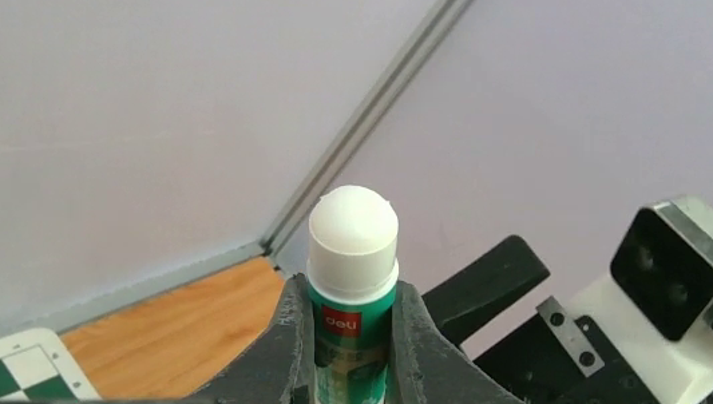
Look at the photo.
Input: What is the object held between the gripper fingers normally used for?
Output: It is normally used for sticking paper and other light materials together.
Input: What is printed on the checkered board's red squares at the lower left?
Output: The board's colored squares are green, not red, and no print is visible on them.
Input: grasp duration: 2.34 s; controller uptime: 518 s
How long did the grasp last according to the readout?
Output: The grasp lasted 2.34 s.
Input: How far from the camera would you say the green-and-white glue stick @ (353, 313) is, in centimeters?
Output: 11.8
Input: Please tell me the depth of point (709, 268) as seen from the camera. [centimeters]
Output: 19.2
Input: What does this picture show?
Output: Dark gripper fingers hold a green-and-white deli glue stick upright in front of pale walls, with a wood-look surface, part of a checkered board and some black-and-white equipment nearby.
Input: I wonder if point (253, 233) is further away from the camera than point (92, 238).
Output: Yes
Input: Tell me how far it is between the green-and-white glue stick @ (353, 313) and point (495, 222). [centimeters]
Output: 68.0
